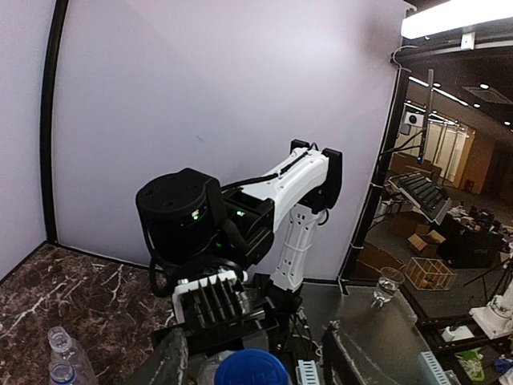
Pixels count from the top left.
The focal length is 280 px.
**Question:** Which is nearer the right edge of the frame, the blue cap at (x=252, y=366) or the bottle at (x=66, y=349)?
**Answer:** the blue cap

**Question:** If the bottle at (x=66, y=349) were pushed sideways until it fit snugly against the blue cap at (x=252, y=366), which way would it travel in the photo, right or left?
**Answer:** right

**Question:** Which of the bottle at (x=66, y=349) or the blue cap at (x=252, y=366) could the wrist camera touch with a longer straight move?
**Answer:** the bottle

